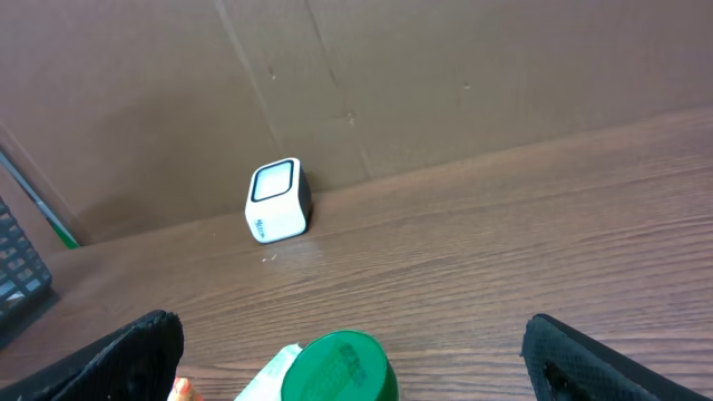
[request] What would it take, sideways and vertically, for the arm to point at the green-lidded jar located at column 340, row 371?
[reply] Translate 0.008 metres to the left and 0.106 metres down.
[request] From the tips of the fingers, how far forward along the approach axis is the green-lidded jar located at column 340, row 371?
[reply] Looks like 0.076 metres.
